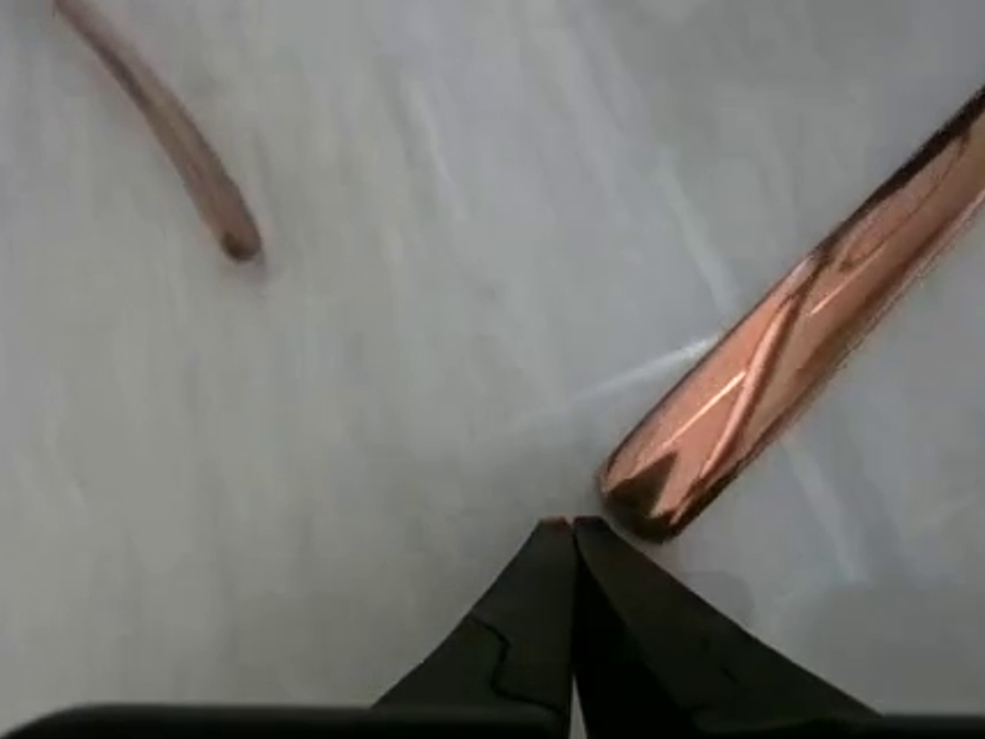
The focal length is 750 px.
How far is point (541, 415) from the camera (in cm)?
10.2
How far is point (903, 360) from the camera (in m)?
0.100
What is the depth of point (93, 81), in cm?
11.8
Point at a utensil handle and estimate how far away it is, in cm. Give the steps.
Location: (723, 413)
Opposite edges: (854, 215), (918, 278)
Size in the image = √((918 - 854)² + (278 - 215)²) = 90 px
Real size ≈ 1.2 cm
Depth = focal length × real size / size in the image = 750 × 1.2 / 90 = 10.0 cm
